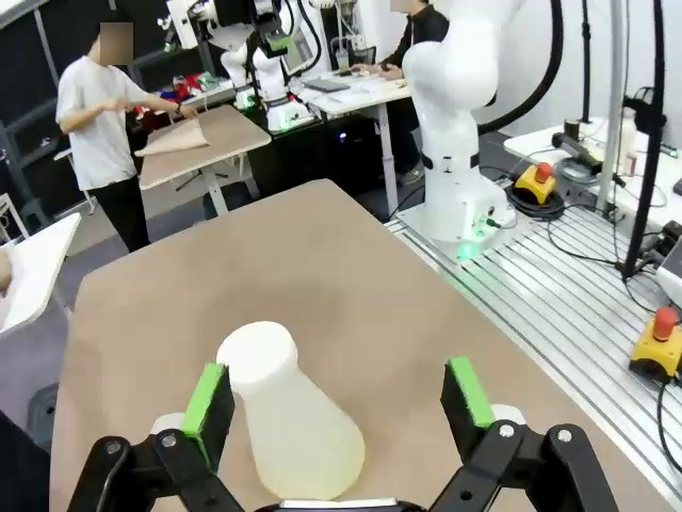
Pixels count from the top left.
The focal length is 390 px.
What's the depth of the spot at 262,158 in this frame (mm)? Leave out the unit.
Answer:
1979
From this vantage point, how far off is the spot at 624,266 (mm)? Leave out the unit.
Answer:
538
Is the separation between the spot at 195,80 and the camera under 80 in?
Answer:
no
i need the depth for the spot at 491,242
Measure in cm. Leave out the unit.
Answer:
75.8
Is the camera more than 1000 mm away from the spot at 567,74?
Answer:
yes
